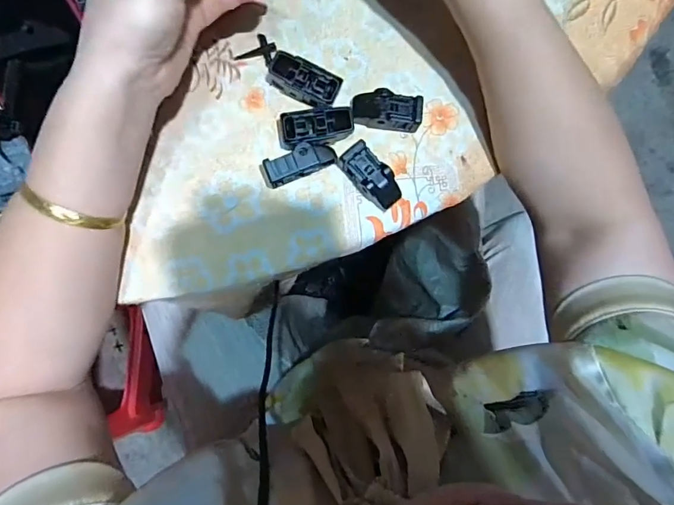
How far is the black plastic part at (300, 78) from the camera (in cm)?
32.0
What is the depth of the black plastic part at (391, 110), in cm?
32.2
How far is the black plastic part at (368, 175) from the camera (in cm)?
31.9
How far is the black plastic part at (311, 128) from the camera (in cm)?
31.8
